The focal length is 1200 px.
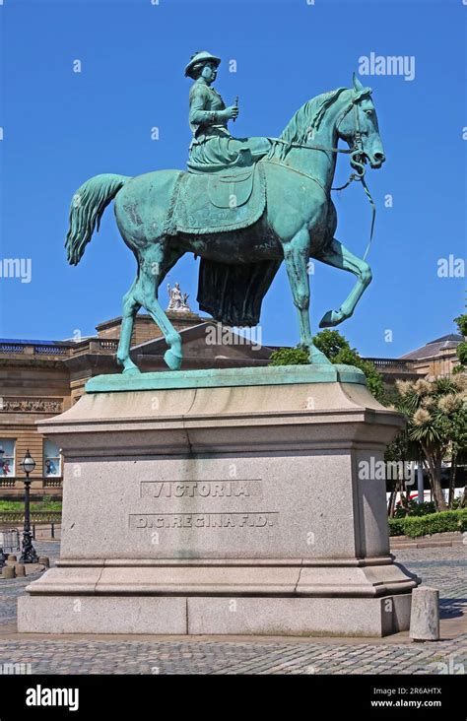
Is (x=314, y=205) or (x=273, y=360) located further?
(x=273, y=360)

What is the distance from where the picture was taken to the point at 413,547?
3962 centimetres

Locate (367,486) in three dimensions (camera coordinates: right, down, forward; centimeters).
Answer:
(149, 139, 1331)

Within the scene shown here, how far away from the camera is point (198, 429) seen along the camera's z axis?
1346 cm

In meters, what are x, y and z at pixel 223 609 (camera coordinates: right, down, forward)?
(-0.11, 2.70, 13.03)

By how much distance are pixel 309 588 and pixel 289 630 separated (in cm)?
52

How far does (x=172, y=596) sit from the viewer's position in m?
13.3

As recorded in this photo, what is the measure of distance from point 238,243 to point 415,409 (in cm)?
3963

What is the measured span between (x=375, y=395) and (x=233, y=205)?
39.1m

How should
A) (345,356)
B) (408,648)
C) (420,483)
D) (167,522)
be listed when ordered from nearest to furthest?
1. (408,648)
2. (167,522)
3. (345,356)
4. (420,483)

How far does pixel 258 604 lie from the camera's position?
12.9m

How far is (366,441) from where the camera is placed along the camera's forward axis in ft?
43.5

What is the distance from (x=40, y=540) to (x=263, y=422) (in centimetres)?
3934

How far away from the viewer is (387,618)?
12.6m

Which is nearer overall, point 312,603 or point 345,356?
point 312,603

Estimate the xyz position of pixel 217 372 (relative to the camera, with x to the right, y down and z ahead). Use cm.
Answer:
(-19, 14, 1398)

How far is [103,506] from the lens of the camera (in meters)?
14.0

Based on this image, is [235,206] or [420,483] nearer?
[235,206]

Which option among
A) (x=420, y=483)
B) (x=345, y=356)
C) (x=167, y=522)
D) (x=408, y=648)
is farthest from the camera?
(x=420, y=483)

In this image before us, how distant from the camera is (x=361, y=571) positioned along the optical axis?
41.5ft

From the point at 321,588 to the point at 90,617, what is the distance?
2808 mm

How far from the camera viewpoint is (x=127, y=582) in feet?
44.5

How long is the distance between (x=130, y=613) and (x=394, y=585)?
296 cm
